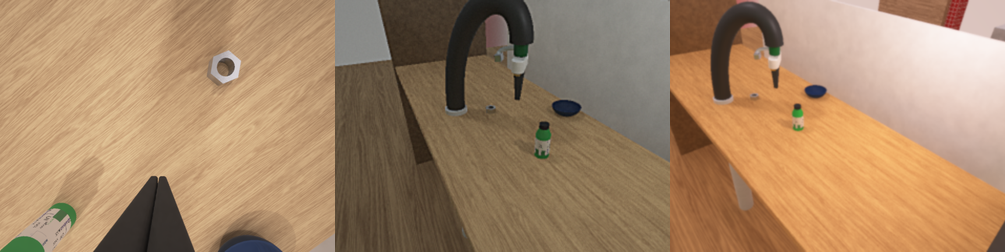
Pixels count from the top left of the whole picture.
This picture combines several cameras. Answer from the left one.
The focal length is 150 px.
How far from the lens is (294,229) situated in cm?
26.1

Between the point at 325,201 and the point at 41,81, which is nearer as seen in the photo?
the point at 41,81

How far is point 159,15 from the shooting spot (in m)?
0.223

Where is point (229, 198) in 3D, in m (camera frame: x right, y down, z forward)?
(0.102, 0.118, 0.253)

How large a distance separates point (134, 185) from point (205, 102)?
0.172 metres

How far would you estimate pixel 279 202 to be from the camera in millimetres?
256

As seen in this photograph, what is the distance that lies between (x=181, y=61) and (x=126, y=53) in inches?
3.26

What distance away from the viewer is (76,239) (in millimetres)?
254

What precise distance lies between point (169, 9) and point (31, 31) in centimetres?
20.0

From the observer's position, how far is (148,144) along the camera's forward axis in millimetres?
241

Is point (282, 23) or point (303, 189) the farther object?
point (303, 189)

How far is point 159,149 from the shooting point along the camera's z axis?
0.242 m

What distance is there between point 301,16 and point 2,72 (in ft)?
1.461

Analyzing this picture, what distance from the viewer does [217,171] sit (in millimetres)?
248

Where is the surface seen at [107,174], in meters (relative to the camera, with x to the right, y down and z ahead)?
(-0.094, 0.078, 0.244)

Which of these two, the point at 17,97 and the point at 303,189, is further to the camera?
the point at 303,189

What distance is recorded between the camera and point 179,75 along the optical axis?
232 mm
